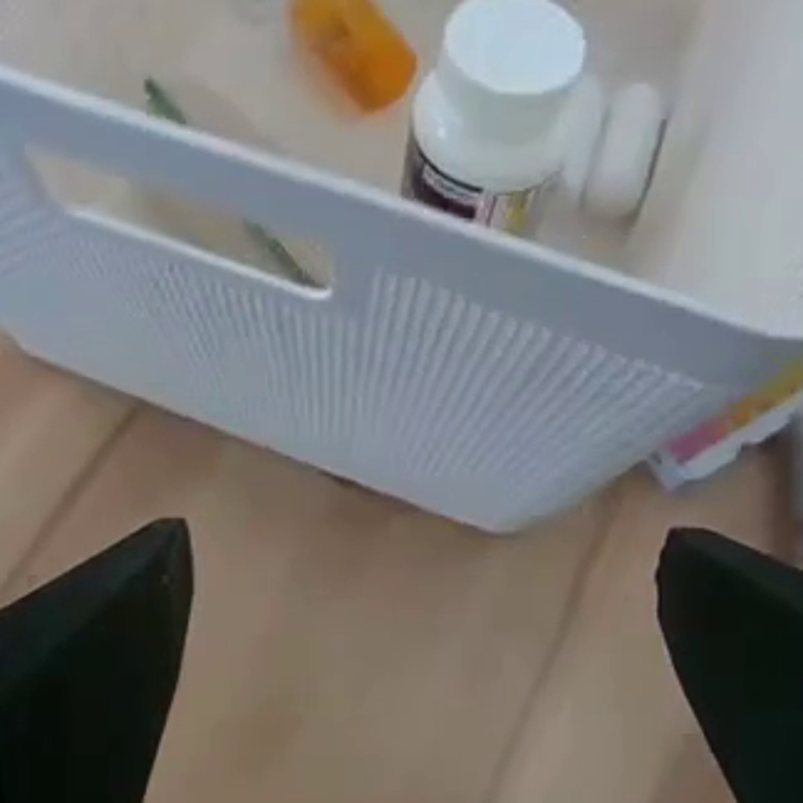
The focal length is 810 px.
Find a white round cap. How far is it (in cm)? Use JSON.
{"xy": [511, 60], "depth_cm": 27.0}
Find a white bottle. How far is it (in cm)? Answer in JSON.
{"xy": [484, 154], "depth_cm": 26.6}
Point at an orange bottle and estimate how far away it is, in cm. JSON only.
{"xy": [340, 30], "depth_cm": 41.5}
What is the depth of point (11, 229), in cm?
22.2
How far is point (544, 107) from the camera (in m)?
0.266
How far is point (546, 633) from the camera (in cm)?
33.4
